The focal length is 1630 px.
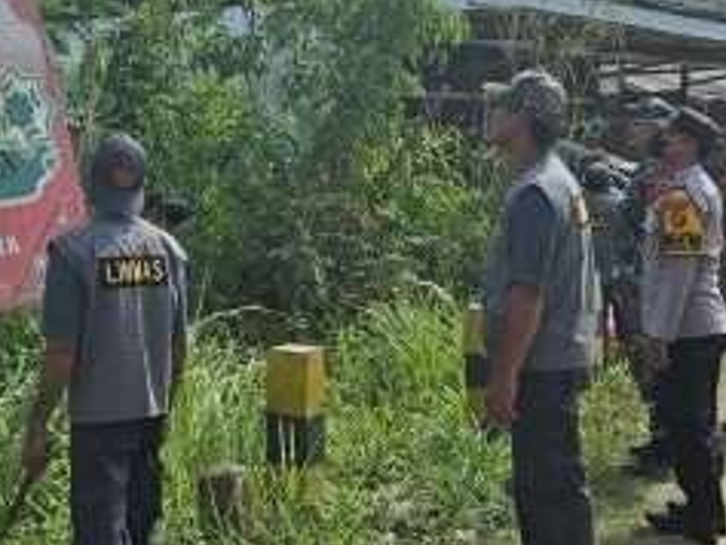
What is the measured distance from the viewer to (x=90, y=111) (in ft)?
33.0

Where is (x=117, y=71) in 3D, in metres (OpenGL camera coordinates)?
(-1.54, 1.26, -10.22)

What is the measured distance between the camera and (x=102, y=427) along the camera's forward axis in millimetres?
4954

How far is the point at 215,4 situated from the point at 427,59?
7.28 feet

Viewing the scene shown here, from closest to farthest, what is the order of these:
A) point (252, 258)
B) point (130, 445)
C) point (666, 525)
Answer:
1. point (130, 445)
2. point (666, 525)
3. point (252, 258)

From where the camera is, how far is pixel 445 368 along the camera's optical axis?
897cm

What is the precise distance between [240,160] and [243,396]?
3031mm

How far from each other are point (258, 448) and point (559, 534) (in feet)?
5.91

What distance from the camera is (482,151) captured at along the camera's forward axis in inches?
505

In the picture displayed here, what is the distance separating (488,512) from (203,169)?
152 inches

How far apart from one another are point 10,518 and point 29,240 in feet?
4.87

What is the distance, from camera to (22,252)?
259 inches

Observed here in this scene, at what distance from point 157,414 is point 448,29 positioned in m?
6.17

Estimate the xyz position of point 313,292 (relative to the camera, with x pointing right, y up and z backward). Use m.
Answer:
(-0.30, -0.12, -9.90)

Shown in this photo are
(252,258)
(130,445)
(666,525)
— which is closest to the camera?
(130,445)

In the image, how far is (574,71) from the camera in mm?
16115

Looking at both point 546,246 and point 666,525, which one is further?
point 666,525

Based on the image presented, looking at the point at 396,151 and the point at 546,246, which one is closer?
the point at 546,246

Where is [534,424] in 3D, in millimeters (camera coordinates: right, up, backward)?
(572, -509, -5469)

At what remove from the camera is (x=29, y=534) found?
555 cm

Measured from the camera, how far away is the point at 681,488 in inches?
281

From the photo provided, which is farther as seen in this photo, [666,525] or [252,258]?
[252,258]

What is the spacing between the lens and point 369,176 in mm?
10895
